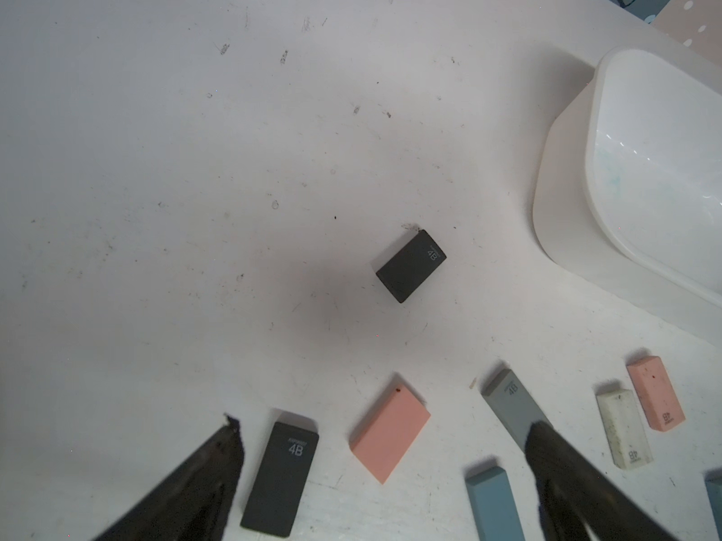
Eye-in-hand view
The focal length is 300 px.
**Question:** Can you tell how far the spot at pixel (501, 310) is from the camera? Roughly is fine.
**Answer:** 0.21 meters or so.

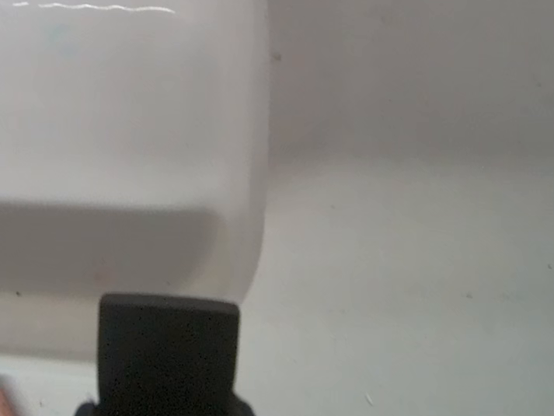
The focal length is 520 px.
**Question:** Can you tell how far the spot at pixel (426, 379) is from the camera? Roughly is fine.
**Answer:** 0.25 meters or so.

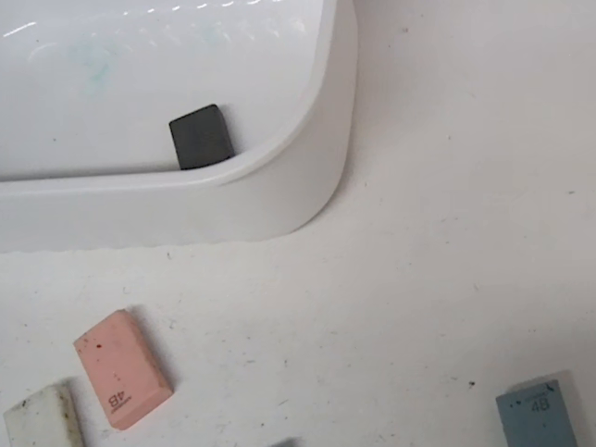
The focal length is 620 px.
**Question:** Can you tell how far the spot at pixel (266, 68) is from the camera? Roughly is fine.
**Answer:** 0.35 meters or so.

